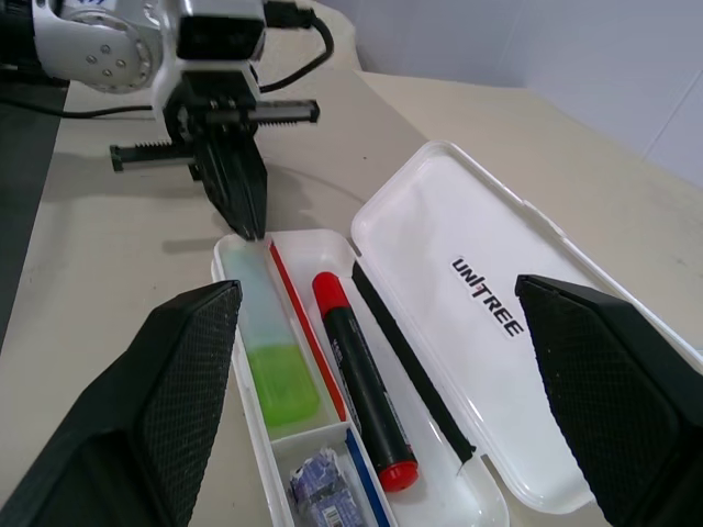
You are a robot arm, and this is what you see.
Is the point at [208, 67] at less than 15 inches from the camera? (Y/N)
Y
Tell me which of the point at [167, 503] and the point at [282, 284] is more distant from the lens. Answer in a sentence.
The point at [282, 284] lies farther out.
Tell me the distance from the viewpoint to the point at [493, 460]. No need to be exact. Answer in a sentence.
The camera is 8 inches from the point at [493, 460].
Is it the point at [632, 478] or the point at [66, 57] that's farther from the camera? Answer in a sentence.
The point at [66, 57] is farther.
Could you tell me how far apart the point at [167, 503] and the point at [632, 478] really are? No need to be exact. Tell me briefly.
About 3 inches.
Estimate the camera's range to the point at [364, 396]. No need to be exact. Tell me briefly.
Looks like 8 inches.
